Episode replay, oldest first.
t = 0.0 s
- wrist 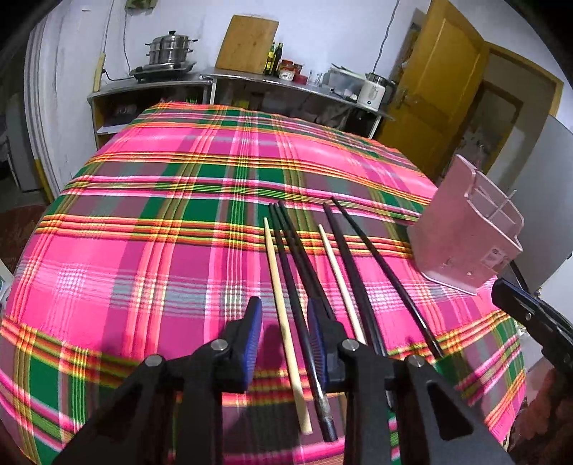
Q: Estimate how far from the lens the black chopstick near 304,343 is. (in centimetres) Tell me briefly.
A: Close to 15.3 cm.
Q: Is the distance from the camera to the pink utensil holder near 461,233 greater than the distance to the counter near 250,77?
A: No.
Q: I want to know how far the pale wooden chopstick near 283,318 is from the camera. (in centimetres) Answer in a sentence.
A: It's about 16.3 cm away.
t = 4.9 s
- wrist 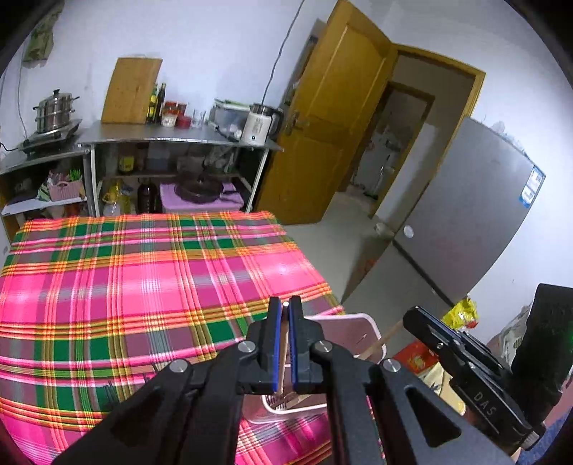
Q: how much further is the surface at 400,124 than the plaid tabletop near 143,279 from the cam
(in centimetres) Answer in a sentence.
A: That's about 241.3 cm.
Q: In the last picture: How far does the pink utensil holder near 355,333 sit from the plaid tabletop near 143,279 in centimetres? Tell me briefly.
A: About 35.0 cm, straight-line.
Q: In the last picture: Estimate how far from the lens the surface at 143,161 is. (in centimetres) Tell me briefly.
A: Somewhere near 113.2 cm.
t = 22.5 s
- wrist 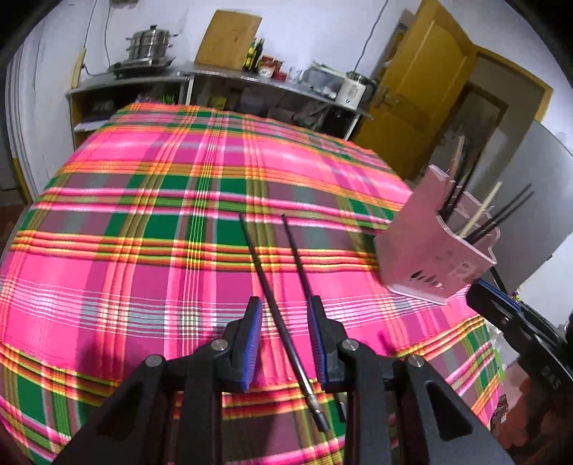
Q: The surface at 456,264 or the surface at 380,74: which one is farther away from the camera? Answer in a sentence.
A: The surface at 380,74 is farther.
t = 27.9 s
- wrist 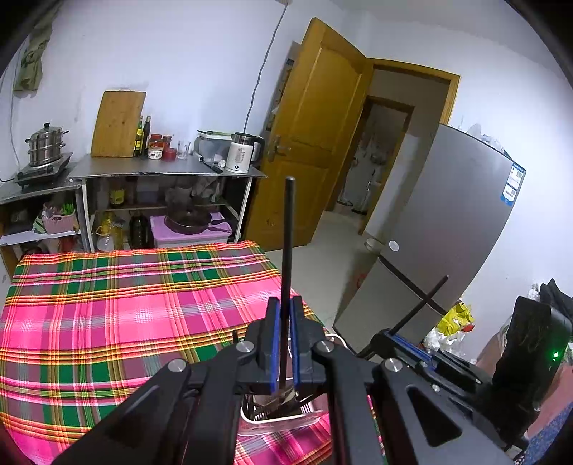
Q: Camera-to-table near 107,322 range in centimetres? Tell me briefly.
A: Looks like 29.3 cm.
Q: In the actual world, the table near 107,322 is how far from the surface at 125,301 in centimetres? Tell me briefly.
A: Close to 6.3 cm.
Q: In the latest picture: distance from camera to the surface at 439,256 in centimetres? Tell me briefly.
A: Roughly 82.8 cm.
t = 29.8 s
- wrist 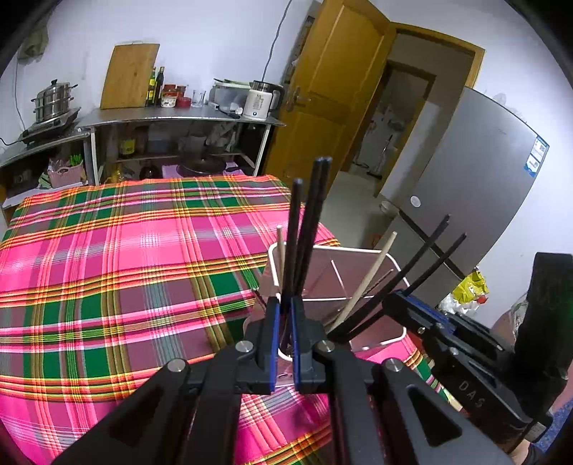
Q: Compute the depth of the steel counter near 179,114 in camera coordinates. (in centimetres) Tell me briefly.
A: Depth: 89.9 cm.
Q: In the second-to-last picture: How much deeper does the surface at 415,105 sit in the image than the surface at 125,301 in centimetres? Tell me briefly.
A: Just about 166.6 cm.
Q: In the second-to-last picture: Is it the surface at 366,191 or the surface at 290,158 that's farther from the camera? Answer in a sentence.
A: The surface at 366,191 is further away.
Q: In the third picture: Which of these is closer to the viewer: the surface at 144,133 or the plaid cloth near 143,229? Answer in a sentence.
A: The plaid cloth near 143,229 is in front.
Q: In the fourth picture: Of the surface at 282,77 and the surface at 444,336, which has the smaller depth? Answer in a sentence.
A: The closer one is the surface at 444,336.
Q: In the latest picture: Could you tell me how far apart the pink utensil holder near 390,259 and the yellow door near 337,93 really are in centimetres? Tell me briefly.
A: Roughly 159.8 cm in a straight line.
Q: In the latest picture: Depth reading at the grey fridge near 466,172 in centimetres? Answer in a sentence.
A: It's about 67.0 cm away.
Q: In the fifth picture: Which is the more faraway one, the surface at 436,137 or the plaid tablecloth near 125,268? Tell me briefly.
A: The surface at 436,137, by depth.
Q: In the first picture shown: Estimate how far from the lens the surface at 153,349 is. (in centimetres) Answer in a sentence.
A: I'd estimate 12.1 cm.
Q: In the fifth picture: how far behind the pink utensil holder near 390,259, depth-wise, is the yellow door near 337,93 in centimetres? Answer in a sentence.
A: My estimate is 108.0 cm.
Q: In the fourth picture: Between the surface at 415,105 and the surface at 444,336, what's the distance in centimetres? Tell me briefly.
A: About 267.5 cm.
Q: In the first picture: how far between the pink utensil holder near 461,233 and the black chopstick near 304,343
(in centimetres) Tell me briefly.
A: ~20.3 cm
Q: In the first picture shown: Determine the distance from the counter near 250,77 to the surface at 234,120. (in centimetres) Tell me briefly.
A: Estimated: 78.8 cm.
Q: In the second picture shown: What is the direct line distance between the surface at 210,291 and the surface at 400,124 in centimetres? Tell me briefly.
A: 368.3 cm or so.
